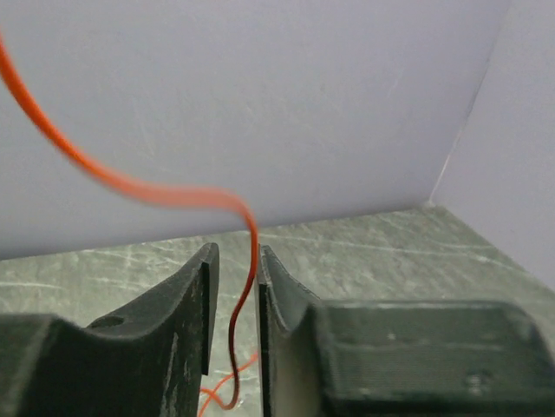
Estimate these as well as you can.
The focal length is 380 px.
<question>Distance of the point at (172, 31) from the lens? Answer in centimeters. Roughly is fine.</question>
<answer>40cm from the camera.</answer>
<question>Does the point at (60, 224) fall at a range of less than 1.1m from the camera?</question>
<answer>Yes.</answer>
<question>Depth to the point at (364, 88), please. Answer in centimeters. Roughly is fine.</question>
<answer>53cm, roughly.</answer>
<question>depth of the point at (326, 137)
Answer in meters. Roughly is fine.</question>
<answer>It's 0.55m away.</answer>
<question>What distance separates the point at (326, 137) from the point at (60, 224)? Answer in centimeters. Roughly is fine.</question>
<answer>Roughly 38cm.</answer>
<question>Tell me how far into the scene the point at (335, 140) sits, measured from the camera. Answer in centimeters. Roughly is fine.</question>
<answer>Approximately 55cm.</answer>
